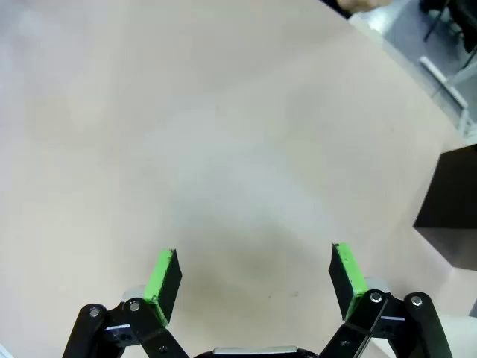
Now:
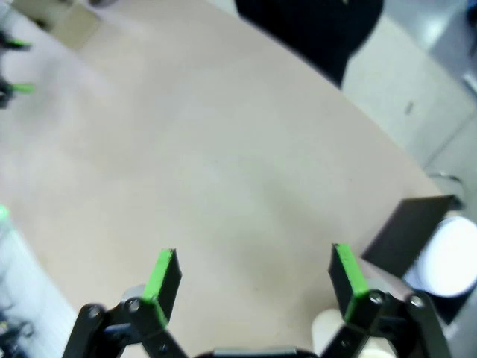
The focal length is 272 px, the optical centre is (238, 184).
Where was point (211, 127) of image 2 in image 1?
[206, 63]
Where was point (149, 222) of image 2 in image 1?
[116, 212]
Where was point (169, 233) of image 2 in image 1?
[151, 226]
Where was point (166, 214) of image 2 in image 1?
[143, 196]
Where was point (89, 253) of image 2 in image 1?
[28, 274]
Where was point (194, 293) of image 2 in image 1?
[203, 317]
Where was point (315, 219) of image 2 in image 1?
[362, 182]
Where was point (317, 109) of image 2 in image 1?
[341, 46]
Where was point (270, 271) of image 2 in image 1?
[314, 262]
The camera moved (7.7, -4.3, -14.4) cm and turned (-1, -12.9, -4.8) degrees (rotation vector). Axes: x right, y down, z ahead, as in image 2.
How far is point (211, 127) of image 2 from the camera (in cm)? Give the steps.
Same point in image 1: (206, 63)
Lens distortion: too large to triangulate
Estimated depth ~ 39.8 cm
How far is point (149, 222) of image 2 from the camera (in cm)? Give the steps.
Same point in image 1: (116, 212)
Lens distortion: too large to triangulate
Estimated depth ~ 40.0 cm
